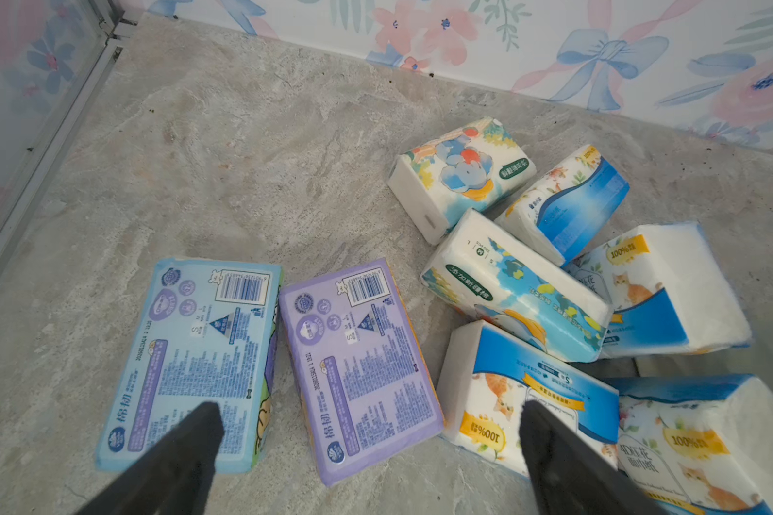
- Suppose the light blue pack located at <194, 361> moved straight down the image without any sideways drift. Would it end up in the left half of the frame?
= yes
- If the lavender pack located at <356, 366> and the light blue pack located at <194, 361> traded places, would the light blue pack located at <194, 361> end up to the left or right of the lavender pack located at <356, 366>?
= right
